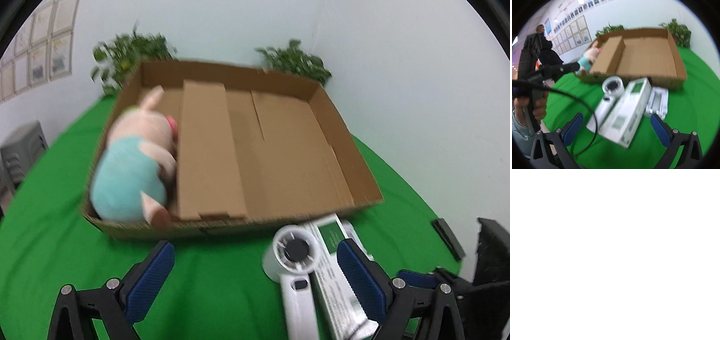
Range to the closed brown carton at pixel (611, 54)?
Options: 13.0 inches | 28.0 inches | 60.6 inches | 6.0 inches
13.0 inches
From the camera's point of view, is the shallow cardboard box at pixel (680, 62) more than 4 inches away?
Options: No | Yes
Yes
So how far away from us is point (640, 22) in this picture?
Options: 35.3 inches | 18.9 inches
35.3 inches
